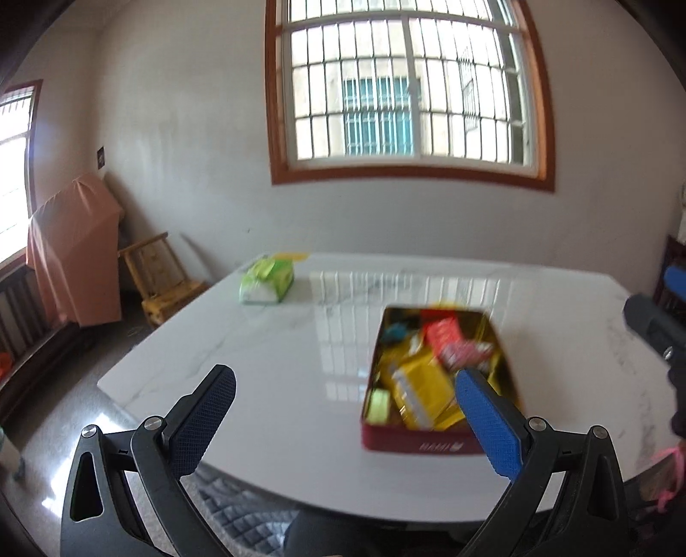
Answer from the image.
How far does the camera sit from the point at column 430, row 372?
Depth: 27.5 centimetres.
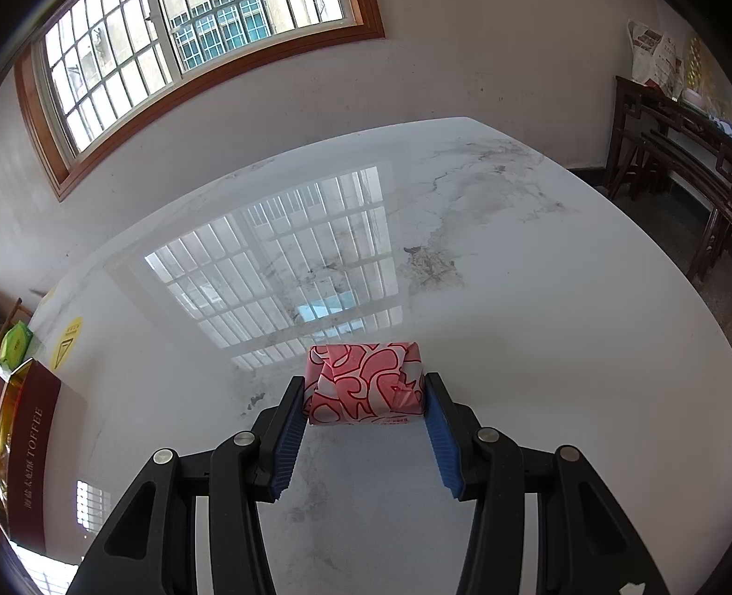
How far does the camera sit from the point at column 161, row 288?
Depth: 23.9 centimetres.
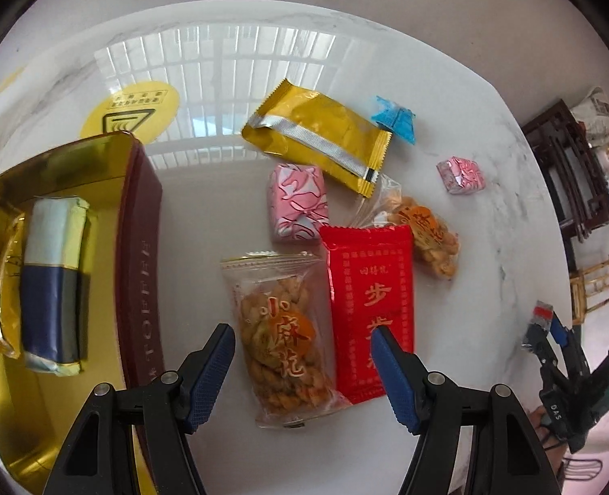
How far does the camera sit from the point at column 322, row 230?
Depth: 14.0 centimetres.
